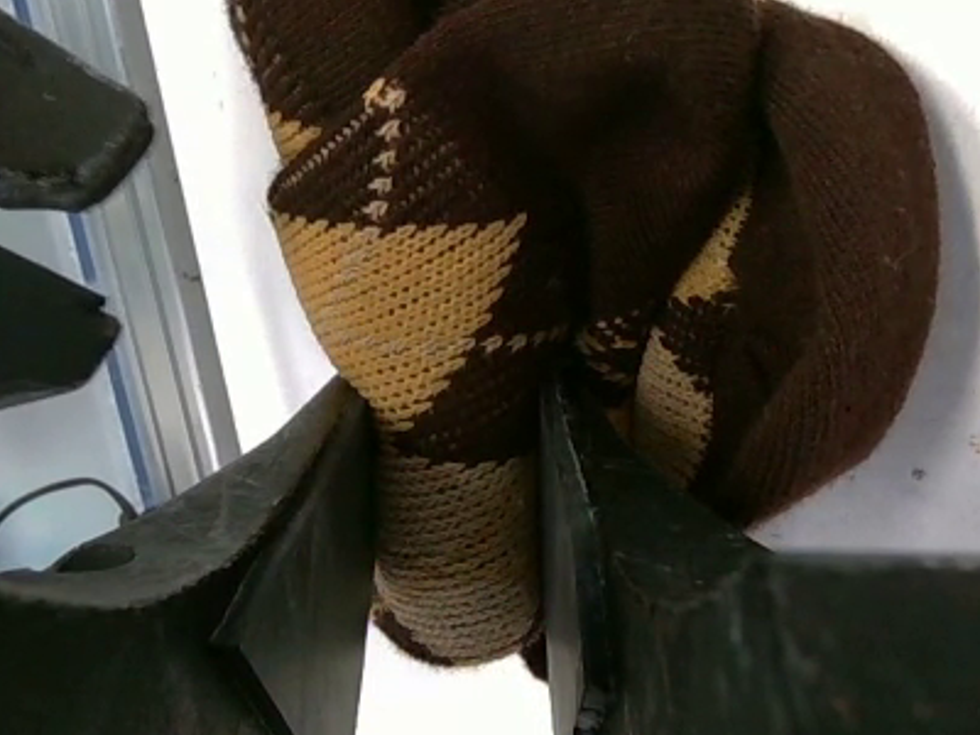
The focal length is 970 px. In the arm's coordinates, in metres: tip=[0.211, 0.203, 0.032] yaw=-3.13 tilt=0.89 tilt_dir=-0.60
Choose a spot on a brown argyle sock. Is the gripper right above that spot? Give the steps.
Brown argyle sock: pixel (625, 170)
Spot straight below the gripper: (572, 329)
Offset right in the picture ≈ 0.027 m
Offset up in the picture ≈ 0.041 m
Picture right, in the arm's axes = (cos(yaw), sin(yaw)) = (cos(-3.13), sin(-3.13)) = (-1.000, -0.012)
Picture up, in the arm's axes = (-sin(yaw), cos(yaw)) = (0.012, -1.000)
Move = offset right × picture right + offset up × picture up = 0.027 × (-1.000, -0.012) + 0.041 × (0.012, -1.000) = (-0.027, -0.041) m
New position = tip + move = (0.211, 0.203) + (-0.027, -0.041) = (0.184, 0.162) m
Length of the move = √((-0.027)² + (-0.041)²) = 0.049 m
Lined up (within 0.02 m)? 0.049 ≥ 0.02, so no
